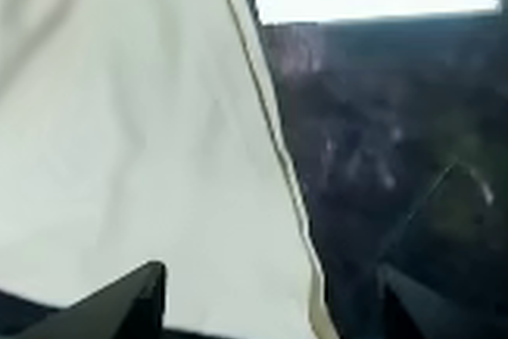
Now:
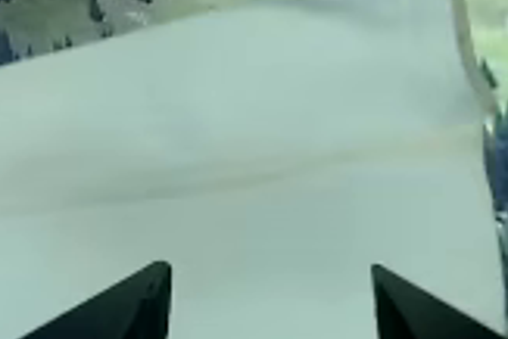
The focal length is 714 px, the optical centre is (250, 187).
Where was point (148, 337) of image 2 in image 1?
on the gripper
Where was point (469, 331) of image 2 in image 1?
on the gripper
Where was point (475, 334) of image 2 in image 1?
on the gripper
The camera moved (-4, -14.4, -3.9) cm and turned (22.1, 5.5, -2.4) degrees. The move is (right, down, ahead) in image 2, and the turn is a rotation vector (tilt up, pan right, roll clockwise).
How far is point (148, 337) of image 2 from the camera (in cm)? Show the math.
In image 1: it moves with the camera, so can't triangulate
Depth: about 14.6 cm
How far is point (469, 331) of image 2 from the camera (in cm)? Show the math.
In image 1: it moves with the camera, so can't triangulate
Depth: about 12.5 cm
